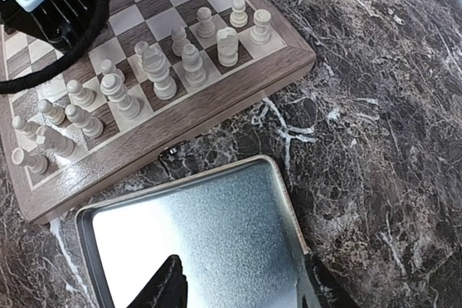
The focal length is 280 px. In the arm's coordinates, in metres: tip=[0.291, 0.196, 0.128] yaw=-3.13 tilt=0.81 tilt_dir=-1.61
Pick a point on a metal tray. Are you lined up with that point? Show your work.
Metal tray: pixel (227, 219)
Where the gripper would land if lowered vertically: (233, 248)
Offset right in the image: about -0.005 m
Offset up in the image: about 0.023 m
Image right, in the arm's axes = (cos(yaw), sin(yaw)) = (cos(-3.13), sin(-3.13)) = (-1.000, -0.012)
Image up, in the arm's axes = (-sin(yaw), cos(yaw)) = (0.012, -1.000)
Move = offset right * image right + offset up * image up = -0.005 * (-1.000, -0.012) + 0.023 * (0.012, -1.000) = (0.005, -0.023) m
Target = tip + move = (0.291, 0.196) + (0.005, -0.023) = (0.296, 0.173) m
Distance to move = sqrt(0.005^2 + (-0.023)^2) = 0.024 m
Lined up (within 0.02 m)? 0.024 >= 0.02, so no
